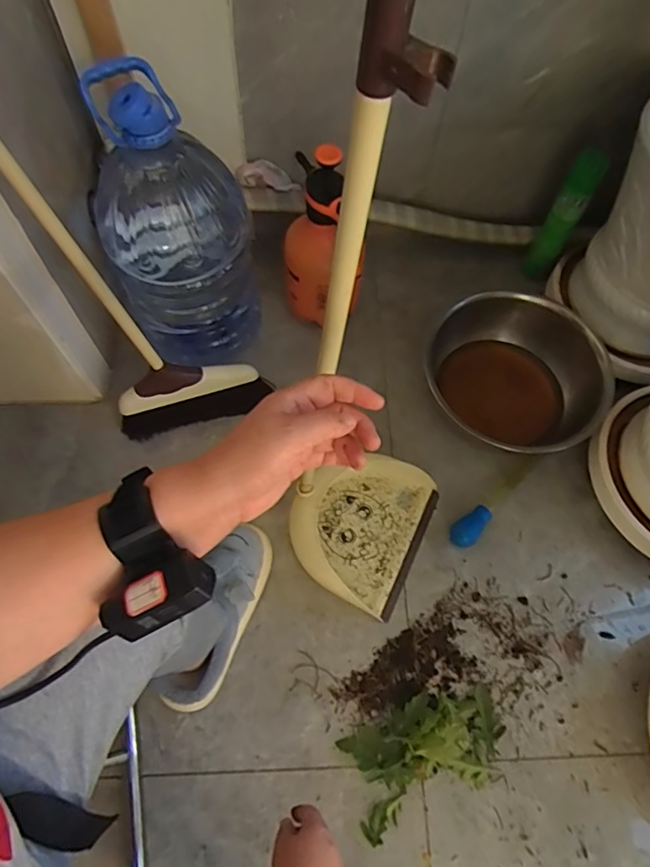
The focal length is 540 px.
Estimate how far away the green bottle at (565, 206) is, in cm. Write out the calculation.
Endpoints: (599, 150), (529, 278)
True size ≈ 29.4 cm
Size in pixels = √((599 - 529)² + (278 - 150)²) = 146 px
Distance = focal length × true size / size in pixels = 540 × 29.4 / 146 = 108.7 cm
